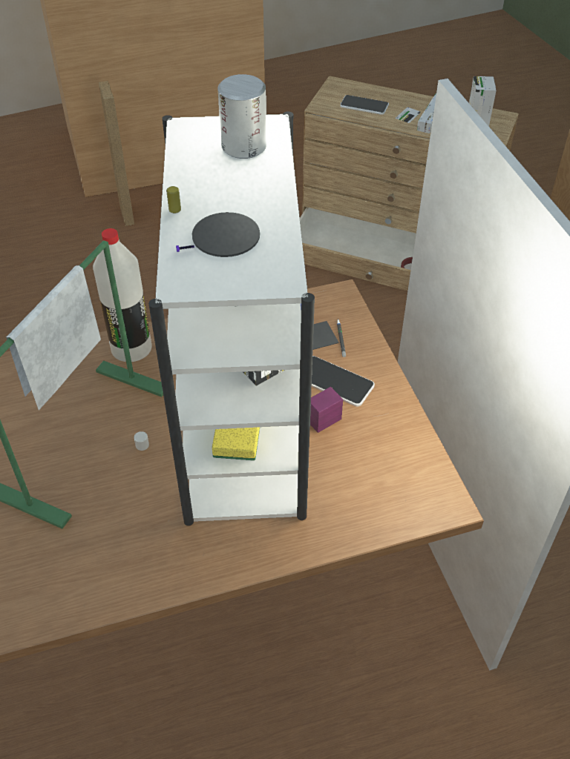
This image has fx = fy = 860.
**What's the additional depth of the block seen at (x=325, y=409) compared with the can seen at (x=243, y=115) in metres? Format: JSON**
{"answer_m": 0.3}

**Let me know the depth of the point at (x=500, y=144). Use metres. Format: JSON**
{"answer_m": 1.5}

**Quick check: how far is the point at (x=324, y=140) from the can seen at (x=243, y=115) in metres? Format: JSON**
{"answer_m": 1.7}

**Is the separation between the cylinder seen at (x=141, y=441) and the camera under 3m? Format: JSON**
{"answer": true}

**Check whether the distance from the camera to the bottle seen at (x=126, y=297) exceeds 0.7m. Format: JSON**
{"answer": true}

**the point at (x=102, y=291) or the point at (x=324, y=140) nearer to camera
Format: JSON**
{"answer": "point at (x=102, y=291)"}

